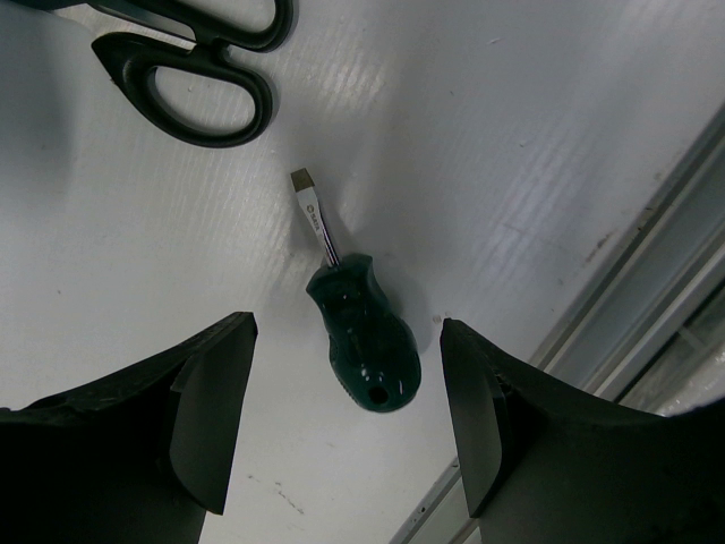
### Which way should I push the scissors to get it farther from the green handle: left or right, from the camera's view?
left

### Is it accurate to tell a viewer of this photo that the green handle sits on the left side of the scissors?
no

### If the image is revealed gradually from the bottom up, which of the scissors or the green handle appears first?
the green handle

